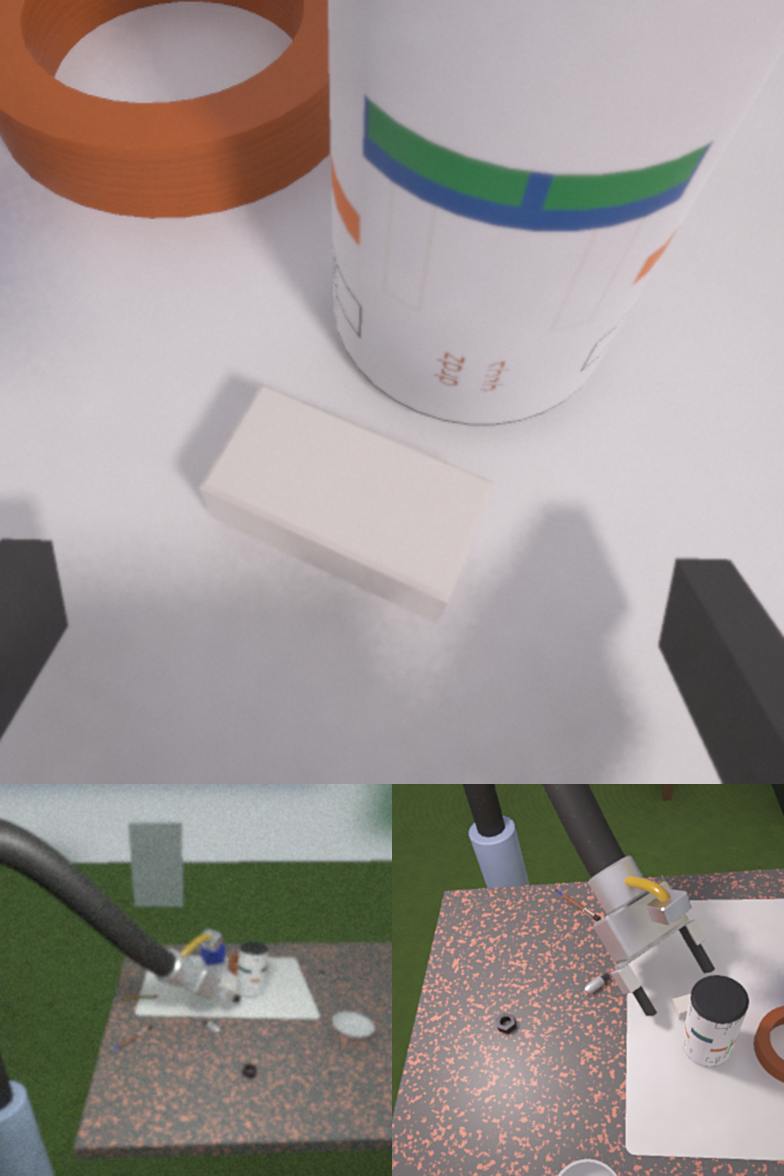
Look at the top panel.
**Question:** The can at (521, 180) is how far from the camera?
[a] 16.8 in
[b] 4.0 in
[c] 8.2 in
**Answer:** b

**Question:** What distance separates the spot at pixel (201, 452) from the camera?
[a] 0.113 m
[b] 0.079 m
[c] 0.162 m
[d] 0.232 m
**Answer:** c

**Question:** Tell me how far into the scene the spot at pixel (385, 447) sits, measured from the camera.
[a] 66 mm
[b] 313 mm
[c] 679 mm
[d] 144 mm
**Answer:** d

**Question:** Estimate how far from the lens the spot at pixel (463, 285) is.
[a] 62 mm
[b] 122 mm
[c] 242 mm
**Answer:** b

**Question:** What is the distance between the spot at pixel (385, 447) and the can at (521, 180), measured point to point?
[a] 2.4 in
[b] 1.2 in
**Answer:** a

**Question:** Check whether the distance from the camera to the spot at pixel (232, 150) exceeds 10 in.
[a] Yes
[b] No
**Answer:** b

